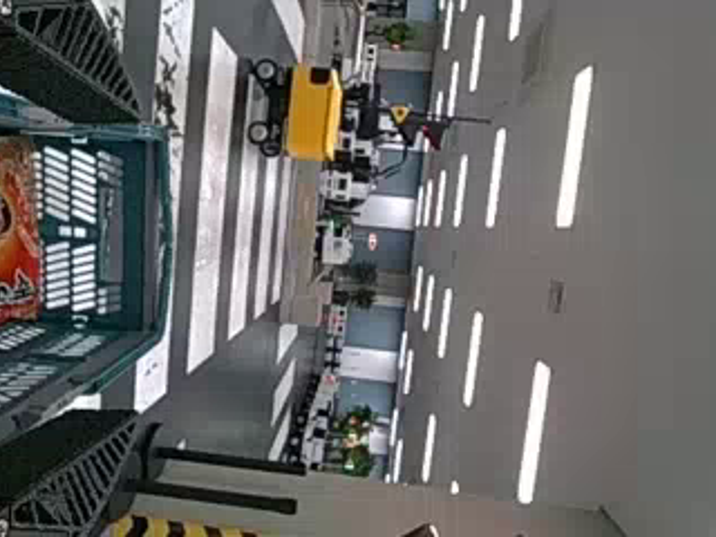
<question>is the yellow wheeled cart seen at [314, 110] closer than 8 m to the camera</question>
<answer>yes</answer>
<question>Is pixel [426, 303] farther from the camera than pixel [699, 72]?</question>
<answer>yes</answer>
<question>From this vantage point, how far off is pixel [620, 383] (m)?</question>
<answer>3.00 m</answer>
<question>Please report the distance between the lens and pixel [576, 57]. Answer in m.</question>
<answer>4.30 m</answer>
